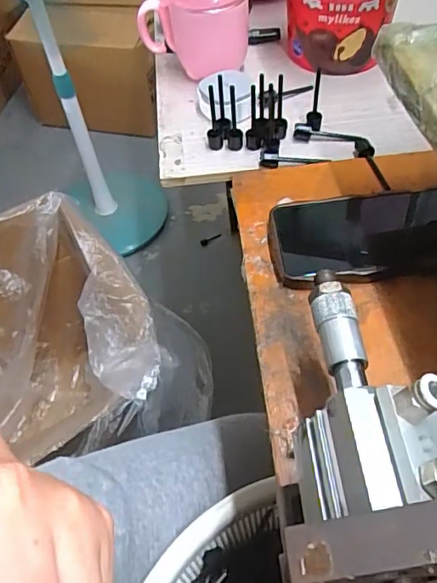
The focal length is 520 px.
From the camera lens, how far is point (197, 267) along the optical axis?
1339 mm

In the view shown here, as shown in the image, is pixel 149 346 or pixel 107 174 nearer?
pixel 149 346

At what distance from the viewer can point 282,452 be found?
31.1 centimetres

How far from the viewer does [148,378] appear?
0.650 meters

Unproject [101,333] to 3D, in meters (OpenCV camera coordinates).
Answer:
(-0.168, 0.059, 0.756)

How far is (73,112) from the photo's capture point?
115.4 cm

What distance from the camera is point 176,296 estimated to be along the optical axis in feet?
4.263

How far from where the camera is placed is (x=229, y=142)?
473 mm

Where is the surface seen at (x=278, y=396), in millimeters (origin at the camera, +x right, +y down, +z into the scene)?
(38, 66, 332)

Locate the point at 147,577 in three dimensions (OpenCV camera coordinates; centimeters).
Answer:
(-5.7, 23.0, 43.3)

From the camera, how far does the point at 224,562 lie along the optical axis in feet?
1.533

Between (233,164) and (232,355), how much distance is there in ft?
2.624

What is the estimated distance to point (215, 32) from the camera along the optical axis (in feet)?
1.625

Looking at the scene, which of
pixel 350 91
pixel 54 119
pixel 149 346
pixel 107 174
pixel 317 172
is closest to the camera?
pixel 317 172

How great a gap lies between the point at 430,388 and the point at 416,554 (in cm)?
6.2

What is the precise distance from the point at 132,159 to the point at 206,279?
45.9cm

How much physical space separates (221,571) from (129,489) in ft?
0.349

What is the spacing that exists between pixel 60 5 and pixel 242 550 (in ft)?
4.836

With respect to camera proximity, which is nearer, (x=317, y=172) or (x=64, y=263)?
(x=317, y=172)

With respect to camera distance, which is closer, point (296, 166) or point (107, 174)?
point (296, 166)

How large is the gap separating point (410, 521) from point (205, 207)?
50.52 inches

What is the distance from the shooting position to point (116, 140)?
161.6 centimetres

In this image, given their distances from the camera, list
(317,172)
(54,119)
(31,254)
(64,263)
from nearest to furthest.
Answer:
(317,172) < (31,254) < (64,263) < (54,119)
